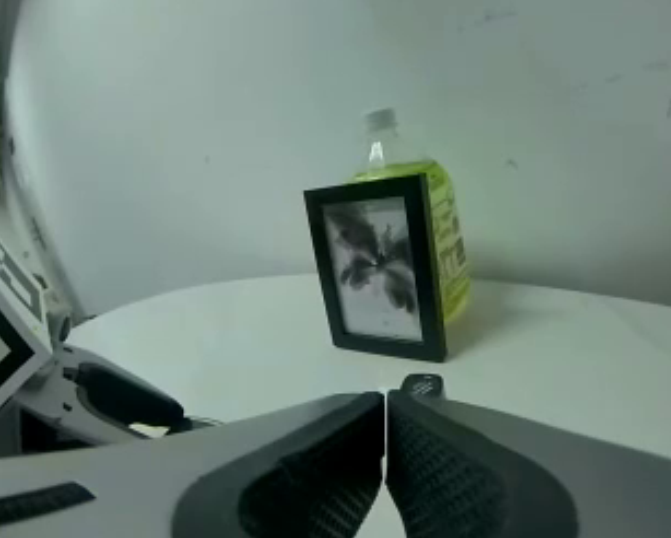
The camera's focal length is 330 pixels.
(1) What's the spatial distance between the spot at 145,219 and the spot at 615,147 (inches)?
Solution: Best guess: 40.1 in.
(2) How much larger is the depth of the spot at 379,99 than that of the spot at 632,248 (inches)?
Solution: It's 3.7 in deeper.
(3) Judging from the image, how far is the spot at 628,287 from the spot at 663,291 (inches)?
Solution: Looks like 1.5 in.
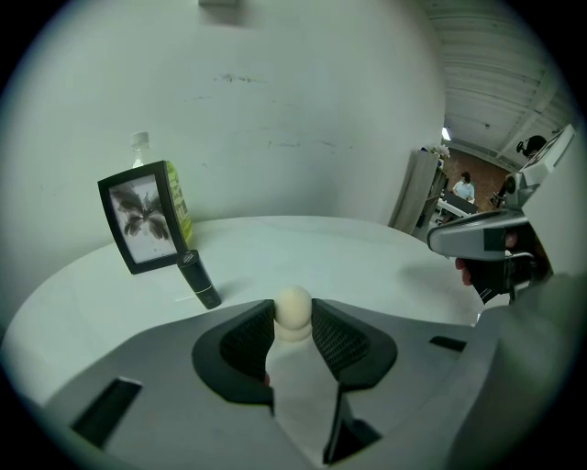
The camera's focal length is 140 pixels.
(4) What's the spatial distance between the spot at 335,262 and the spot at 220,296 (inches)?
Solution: Best guess: 6.9 in.
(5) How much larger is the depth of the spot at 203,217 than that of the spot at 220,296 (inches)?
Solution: It's 6.1 in deeper.
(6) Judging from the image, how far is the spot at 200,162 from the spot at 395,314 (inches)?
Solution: Looks like 17.1 in.
